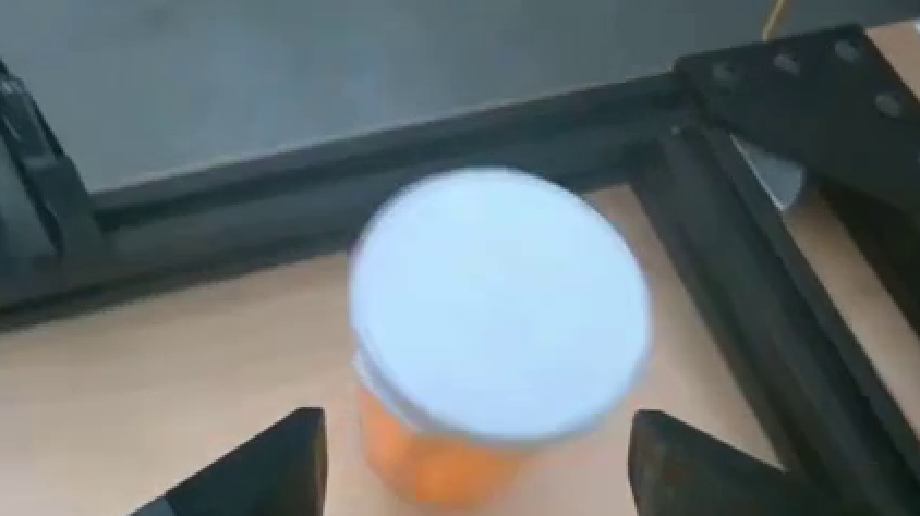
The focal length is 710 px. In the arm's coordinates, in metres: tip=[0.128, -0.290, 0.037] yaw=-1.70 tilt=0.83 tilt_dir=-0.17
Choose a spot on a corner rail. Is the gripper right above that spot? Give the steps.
Corner rail: pixel (766, 271)
Where the gripper would land: (456, 514)
Gap right in the picture ≈ 0.075 m
Gap up in the picture ≈ 0.058 m
Picture right, in the arm's axes = (cos(yaw), sin(yaw)) = (cos(-1.70), sin(-1.70)) = (-0.129, -0.992)
Picture up, in the arm's axes = (-sin(yaw), cos(yaw)) = (0.992, -0.129)
Move = gap right × picture right + gap up × picture up = 0.075 × (-0.129, -0.992) + 0.058 × (0.992, -0.129) = (0.048, -0.082) m
Goal = tip + move = (0.128, -0.290) + (0.048, -0.082) = (0.176, -0.372) m
Length of the move = √(0.048² + (-0.082)²) = 0.095 m
Lined up (within 0.02 m)? 0.095 ≥ 0.02, so no
